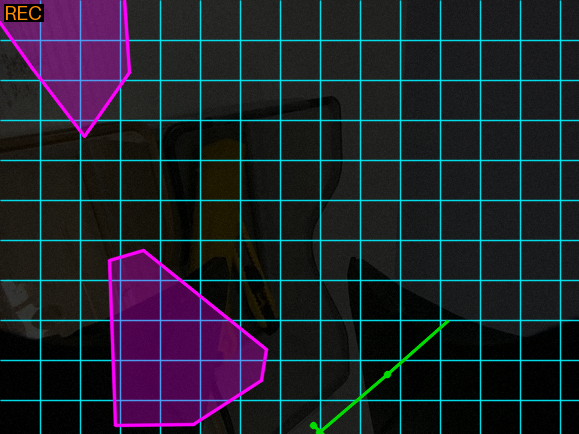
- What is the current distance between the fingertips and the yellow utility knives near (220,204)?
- Estimated at 4.0 centimetres.
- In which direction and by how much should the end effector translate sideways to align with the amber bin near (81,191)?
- Roughly 8.7 centimetres to the left.
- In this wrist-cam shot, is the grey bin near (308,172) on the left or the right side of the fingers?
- Hmm, right.
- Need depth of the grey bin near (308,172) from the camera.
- The grey bin near (308,172) sits about 23.6 centimetres away.
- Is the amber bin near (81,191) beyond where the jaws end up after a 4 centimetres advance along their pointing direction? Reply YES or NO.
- NO.
